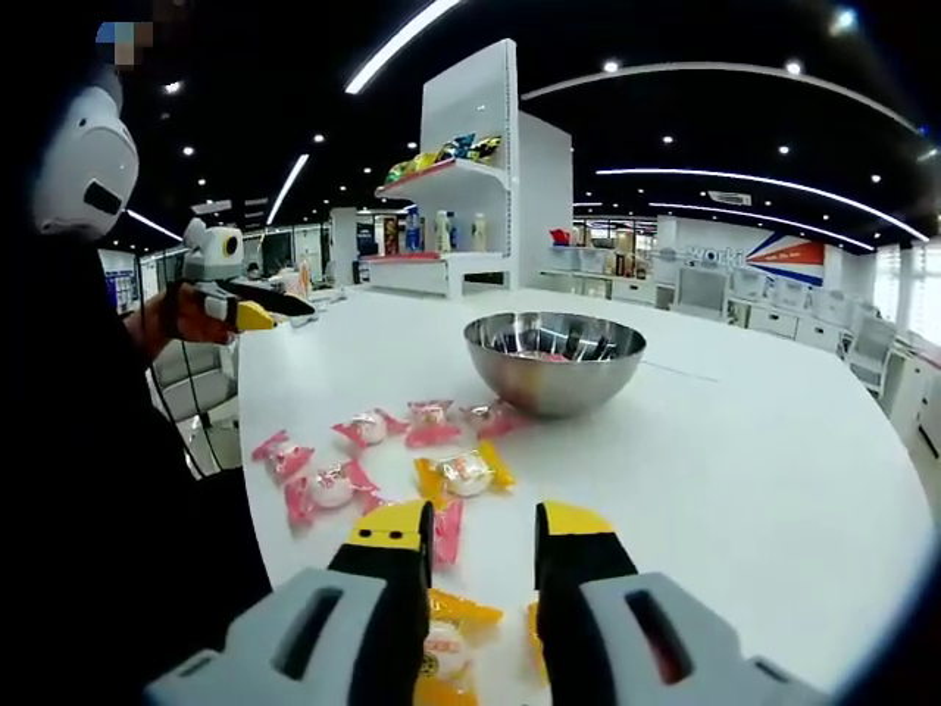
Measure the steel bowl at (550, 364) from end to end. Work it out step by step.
Physical size: about 15.4 cm
Endpoints: (475, 364), (637, 364)
Apparent size = 637 - 475 = 162 px
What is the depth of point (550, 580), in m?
0.064
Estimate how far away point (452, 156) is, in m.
1.037
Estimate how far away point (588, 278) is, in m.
2.665
